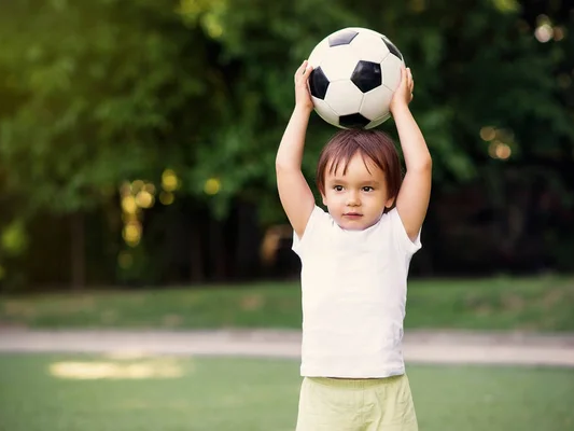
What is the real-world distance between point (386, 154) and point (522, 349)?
914 centimetres

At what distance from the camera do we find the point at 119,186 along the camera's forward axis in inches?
781

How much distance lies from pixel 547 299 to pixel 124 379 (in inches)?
258

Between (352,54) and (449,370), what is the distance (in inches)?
266

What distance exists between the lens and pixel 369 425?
3.54 meters

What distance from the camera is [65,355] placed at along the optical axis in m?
12.6

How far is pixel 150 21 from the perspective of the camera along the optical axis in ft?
59.2

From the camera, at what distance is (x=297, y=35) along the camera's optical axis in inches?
635

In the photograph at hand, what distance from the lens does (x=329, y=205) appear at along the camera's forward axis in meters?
3.68

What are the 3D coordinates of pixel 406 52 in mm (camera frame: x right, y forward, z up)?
(1850, 17053, 2525)

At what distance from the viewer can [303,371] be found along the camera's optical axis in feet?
11.7

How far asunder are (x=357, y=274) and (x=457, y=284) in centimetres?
1350

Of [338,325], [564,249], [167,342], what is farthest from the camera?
[564,249]

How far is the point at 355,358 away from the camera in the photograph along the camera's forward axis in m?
3.50

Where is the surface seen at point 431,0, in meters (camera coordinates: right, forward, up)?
(2.37, 18.11, 3.53)

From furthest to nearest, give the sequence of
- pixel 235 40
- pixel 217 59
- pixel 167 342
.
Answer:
1. pixel 217 59
2. pixel 235 40
3. pixel 167 342

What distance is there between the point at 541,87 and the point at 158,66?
666cm

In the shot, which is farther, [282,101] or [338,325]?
[282,101]

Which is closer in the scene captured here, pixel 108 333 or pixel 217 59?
pixel 108 333

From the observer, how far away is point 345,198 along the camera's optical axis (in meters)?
3.63

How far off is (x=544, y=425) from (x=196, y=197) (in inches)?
517

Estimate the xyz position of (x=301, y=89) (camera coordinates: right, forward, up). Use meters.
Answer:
(0.05, 3.93, 0.45)

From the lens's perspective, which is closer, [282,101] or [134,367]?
[134,367]
